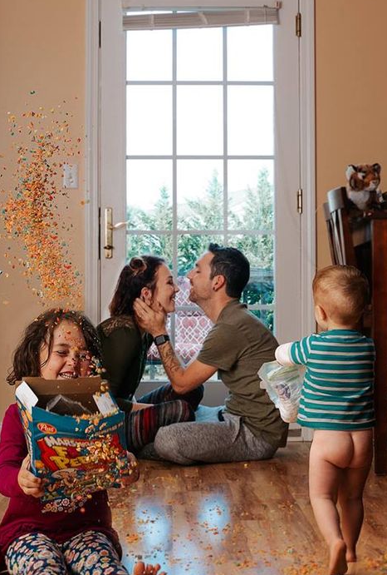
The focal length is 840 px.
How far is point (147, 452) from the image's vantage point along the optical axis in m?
3.44

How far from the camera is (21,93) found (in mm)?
3994

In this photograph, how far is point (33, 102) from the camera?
3.99 metres

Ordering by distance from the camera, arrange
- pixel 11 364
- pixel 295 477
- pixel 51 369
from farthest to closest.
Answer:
pixel 11 364
pixel 295 477
pixel 51 369

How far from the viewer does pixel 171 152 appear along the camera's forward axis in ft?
13.3

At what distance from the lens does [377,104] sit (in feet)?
13.3

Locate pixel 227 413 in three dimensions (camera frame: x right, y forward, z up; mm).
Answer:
(141, 3504, -531)

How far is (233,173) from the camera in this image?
4078mm

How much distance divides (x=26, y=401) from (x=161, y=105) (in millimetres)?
2590

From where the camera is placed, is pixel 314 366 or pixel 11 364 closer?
pixel 314 366

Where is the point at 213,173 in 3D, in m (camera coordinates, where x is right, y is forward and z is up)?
(0.09, 4.07, 0.55)

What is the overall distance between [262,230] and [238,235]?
0.12 m

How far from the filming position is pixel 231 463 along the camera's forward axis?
132 inches

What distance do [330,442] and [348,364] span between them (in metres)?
0.19

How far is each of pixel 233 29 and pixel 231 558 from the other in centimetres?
277

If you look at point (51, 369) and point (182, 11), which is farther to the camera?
point (182, 11)

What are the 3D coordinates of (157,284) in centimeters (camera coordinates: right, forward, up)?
(-15, 358, 1)

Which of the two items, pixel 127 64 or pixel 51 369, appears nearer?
pixel 51 369

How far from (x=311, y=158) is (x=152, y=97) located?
32.3 inches

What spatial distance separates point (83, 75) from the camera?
13.2ft

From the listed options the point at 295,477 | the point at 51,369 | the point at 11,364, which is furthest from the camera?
the point at 11,364

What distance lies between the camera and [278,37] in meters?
4.07

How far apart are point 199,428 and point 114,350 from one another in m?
0.47
